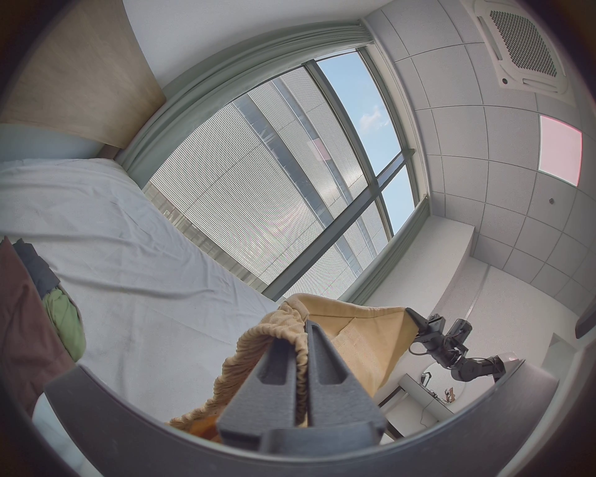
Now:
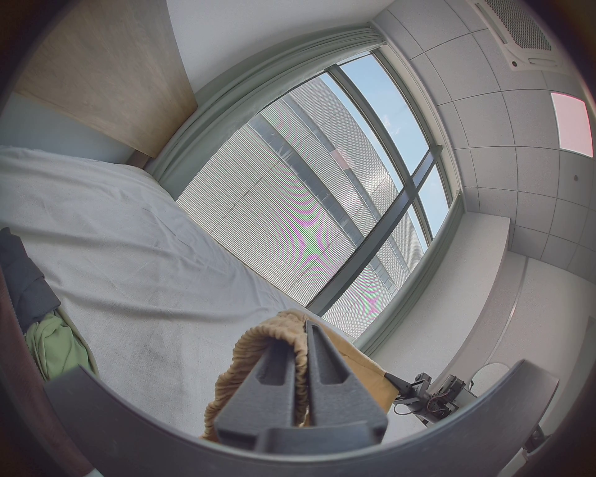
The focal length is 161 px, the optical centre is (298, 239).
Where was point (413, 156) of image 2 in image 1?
[382, 157]
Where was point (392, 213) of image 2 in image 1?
[351, 210]
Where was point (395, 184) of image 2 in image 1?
[359, 181]
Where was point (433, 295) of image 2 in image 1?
[388, 289]
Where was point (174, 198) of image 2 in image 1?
[142, 186]
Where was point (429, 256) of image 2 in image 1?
[387, 252]
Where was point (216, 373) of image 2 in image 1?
[156, 332]
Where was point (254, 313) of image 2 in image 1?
[199, 293]
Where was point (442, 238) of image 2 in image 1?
[403, 236]
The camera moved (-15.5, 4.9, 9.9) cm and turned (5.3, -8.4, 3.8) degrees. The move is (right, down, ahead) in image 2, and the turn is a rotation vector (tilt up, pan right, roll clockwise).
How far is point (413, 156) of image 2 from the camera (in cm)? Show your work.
In image 1: (382, 157)
Lens distortion: too large to triangulate
Depth ≈ 156.0 cm
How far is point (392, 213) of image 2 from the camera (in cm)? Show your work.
In image 1: (351, 210)
Lens distortion: too large to triangulate
Depth ≈ 145.9 cm
